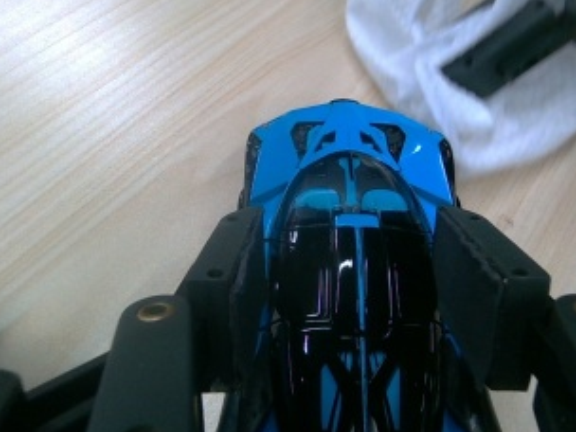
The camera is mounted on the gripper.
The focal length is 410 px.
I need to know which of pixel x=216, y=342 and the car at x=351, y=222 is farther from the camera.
The car at x=351, y=222.

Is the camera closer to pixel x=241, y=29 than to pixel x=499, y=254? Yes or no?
No.

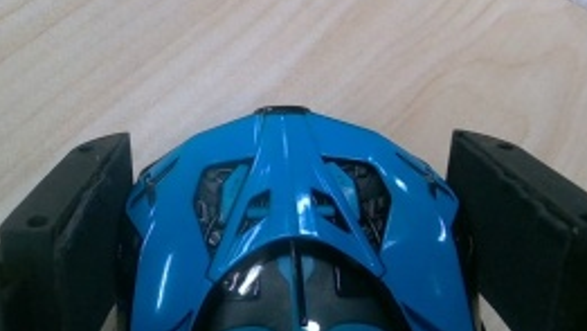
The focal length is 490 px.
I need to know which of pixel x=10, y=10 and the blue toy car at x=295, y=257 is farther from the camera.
Pixel x=10, y=10.

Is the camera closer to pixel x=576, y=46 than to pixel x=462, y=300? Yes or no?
No.

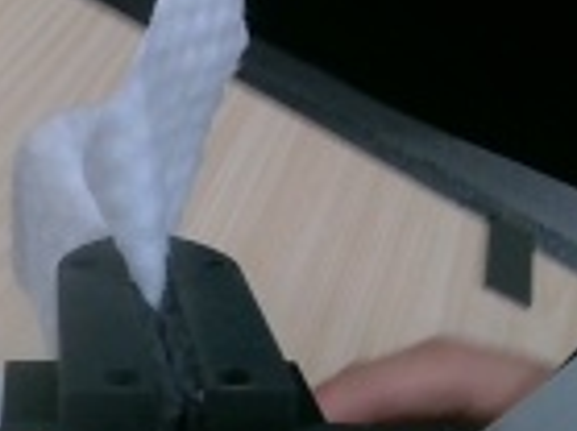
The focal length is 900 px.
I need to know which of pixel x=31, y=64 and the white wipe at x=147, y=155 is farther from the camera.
Pixel x=31, y=64.

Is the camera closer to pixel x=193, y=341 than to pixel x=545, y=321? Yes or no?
Yes.

